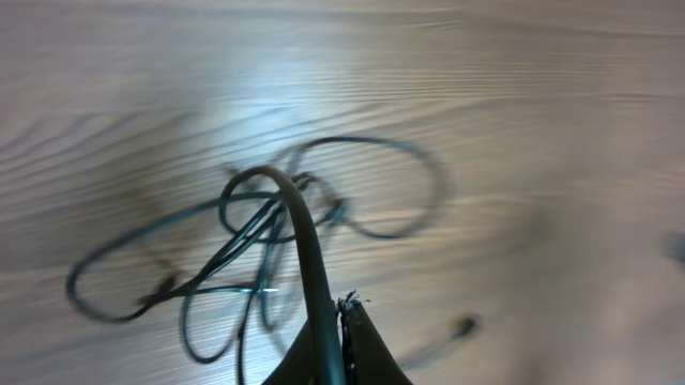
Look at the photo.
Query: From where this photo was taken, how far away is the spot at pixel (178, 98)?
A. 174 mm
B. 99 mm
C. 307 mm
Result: C
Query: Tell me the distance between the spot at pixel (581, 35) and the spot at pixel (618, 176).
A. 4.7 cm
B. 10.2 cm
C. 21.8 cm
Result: C
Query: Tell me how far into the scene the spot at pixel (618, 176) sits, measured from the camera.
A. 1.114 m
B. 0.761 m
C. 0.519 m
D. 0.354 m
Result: C
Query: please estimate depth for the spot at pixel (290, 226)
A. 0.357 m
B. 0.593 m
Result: A
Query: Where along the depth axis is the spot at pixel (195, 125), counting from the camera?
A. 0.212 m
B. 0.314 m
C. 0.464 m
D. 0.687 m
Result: B
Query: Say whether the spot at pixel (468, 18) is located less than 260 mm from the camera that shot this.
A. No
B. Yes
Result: A
